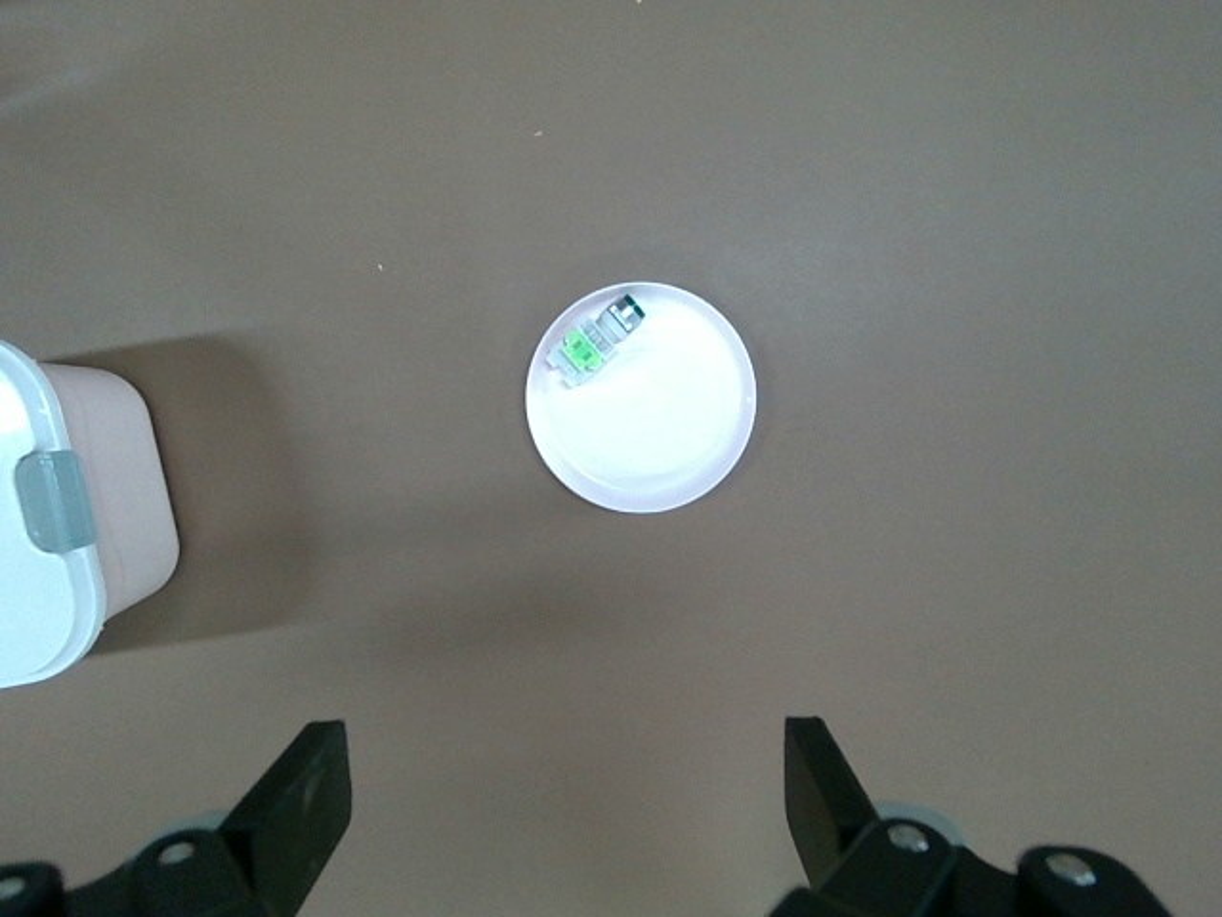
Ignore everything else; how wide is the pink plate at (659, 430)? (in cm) 18.6 centimetres
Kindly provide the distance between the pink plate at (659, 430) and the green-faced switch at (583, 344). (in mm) 95 millimetres
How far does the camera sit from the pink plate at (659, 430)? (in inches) 24.0 inches
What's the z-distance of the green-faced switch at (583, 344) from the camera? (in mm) 576 millimetres
